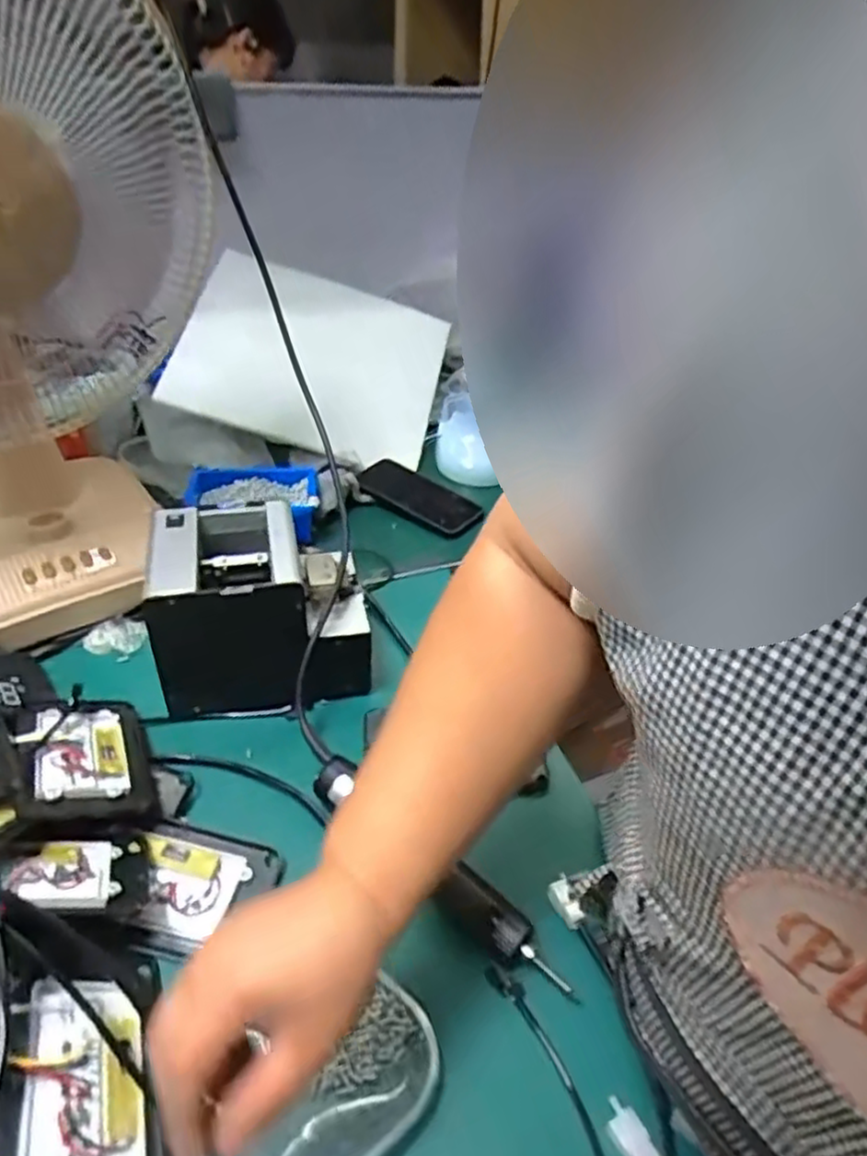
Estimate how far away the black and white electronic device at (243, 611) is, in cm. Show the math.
Edges: (142, 610), (365, 610)
Real size parallel to the image plane ≈ 20.2 cm
Apparent size = 365 - 142 = 223 px
Focal length ≈ 710 px
Depth = focal length · real size / apparent size = 710 · 20.2 / 223 = 64.3 cm
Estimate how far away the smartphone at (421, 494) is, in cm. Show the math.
Edges: (363, 471), (472, 526)
Real size parallel to the image plane ≈ 15.9 cm
Apparent size = √((472 - 363)² + (526 - 471)²) = 122 px
Depth = focal length · real size / apparent size = 710 · 15.9 / 122 = 92.5 cm
